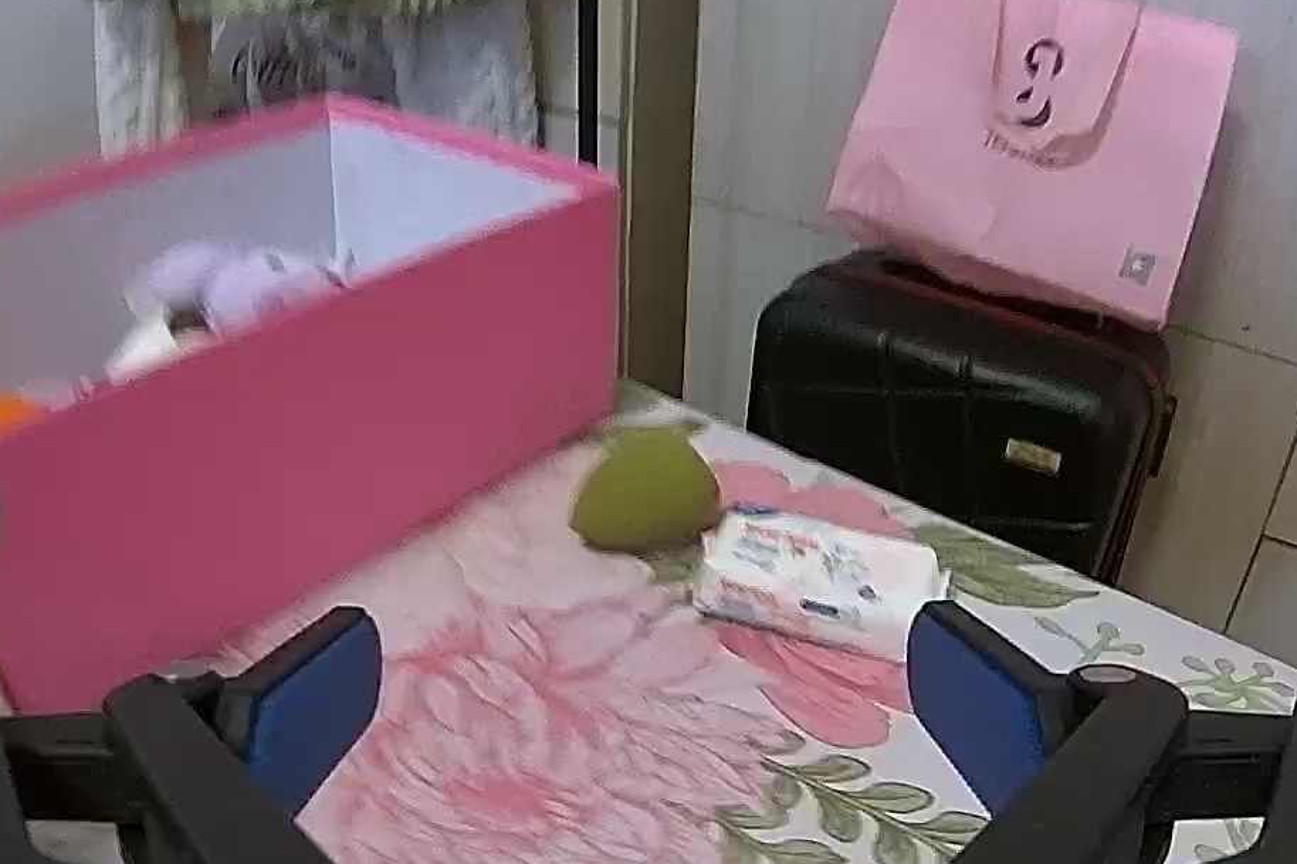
Find the black suitcase and give the pixel.

952,402

Give the pixel coordinates of a purple plush.

227,281

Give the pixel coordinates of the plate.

not in the image

Find a green pear-shaped soft toy and give the pixel.

646,493

Give the pixel coordinates of an open pink box.

285,432

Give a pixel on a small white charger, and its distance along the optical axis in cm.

no small white charger in view

